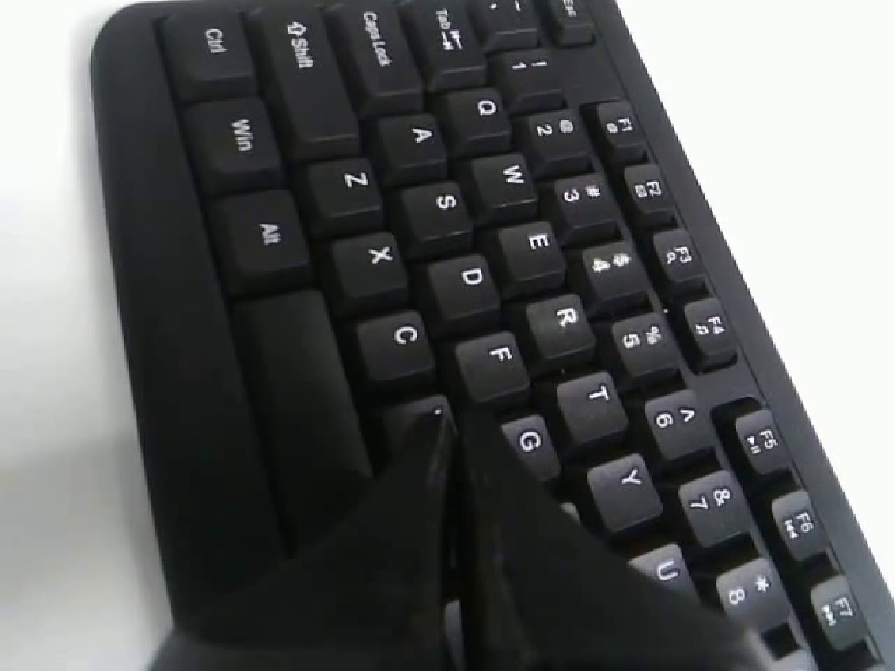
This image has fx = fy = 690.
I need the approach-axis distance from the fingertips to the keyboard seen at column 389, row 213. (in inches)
2.2 inches

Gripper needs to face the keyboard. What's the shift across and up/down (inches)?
left 0.6 inches; up 1.5 inches

